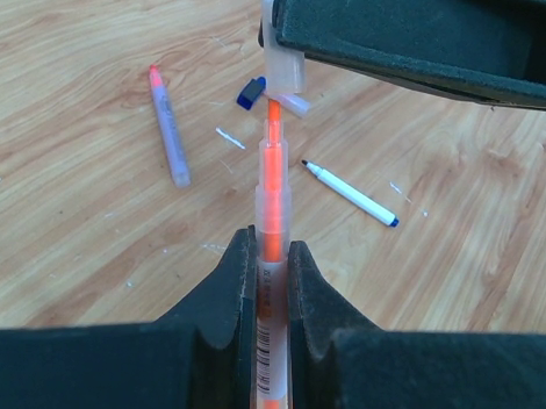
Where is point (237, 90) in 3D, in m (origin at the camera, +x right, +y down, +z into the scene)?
(-0.029, -0.093, 0.366)

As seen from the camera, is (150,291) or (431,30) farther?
(150,291)

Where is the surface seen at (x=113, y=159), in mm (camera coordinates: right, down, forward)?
(-105, -29, 297)

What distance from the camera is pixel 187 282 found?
0.900 ft

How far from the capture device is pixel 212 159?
1.064 ft

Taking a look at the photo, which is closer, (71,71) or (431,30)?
(431,30)

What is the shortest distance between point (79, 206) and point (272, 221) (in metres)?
0.19

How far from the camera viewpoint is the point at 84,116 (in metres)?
0.30

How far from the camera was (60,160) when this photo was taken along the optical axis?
0.28 m

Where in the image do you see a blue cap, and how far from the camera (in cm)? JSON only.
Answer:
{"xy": [251, 92], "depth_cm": 35.5}

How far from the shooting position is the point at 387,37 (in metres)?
0.11

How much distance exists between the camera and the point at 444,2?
0.362 feet

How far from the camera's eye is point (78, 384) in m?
0.03

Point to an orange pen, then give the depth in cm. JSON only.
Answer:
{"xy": [273, 199], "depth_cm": 12.5}

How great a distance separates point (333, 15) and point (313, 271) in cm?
6.0

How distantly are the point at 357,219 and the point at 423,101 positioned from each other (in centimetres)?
17.8

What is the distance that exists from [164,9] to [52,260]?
239 millimetres

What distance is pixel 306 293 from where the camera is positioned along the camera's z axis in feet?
0.31

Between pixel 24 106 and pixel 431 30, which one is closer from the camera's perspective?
pixel 431 30
